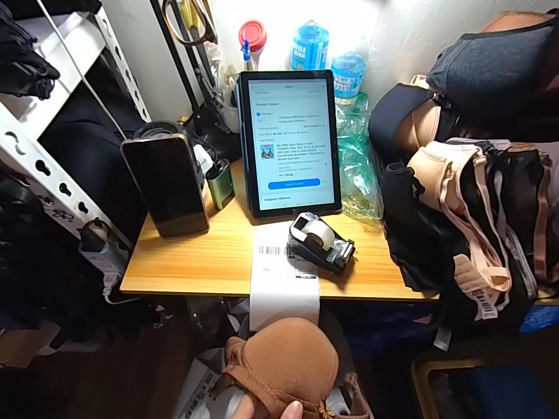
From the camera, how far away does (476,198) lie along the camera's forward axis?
36.6 cm

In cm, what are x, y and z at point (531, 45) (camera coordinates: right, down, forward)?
(31.4, -20.4, 31.8)

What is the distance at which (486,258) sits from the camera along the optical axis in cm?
38.0

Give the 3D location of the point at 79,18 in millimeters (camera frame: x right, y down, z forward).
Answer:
(-261, -250, 335)

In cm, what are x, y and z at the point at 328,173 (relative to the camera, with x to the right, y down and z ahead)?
(8.4, -6.2, 44.3)

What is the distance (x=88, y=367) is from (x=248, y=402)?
34.36 inches

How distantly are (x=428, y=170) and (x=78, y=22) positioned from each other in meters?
0.53

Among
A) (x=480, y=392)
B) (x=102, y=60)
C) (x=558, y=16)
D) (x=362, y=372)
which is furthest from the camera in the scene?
(x=362, y=372)

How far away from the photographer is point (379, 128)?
46.0 cm

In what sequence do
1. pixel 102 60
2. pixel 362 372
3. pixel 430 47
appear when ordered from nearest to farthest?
pixel 102 60, pixel 430 47, pixel 362 372

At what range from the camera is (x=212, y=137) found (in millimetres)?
511

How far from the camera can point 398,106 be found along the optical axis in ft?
1.46

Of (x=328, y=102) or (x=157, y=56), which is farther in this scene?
(x=157, y=56)

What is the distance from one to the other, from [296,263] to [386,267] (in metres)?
0.14

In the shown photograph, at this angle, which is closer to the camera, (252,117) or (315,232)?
(315,232)

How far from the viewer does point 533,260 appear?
36.2cm

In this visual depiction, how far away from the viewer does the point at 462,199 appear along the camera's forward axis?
37.3cm

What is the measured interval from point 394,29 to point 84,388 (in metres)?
1.23

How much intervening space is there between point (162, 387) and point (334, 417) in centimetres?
84.8

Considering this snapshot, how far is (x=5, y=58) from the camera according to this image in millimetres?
229

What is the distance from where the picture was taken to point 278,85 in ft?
1.37

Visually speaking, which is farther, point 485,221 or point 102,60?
point 102,60

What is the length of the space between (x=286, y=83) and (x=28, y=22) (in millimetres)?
323
